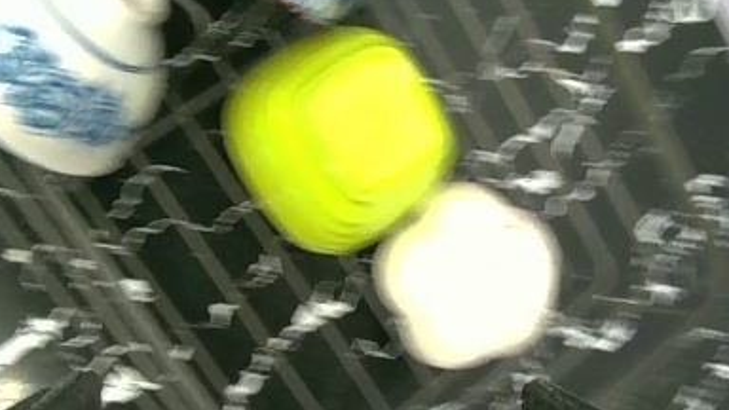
Q: How far does the camera sit from the white bowl near (23,2), in centimetres?
A: 24.6
Q: Tell me the width of the lime green bowl near (335,126) in the real world. I need it in centimetres.
A: 9.7
Q: If you measured straight from the white bowl near (23,2) to the lime green bowl near (335,126) with a ruler, what would you get, in centimetres?
A: 13.7
Q: Give me the range from the camera to the lime green bowl near (335,126). I need it in centimetres.
A: 33.0
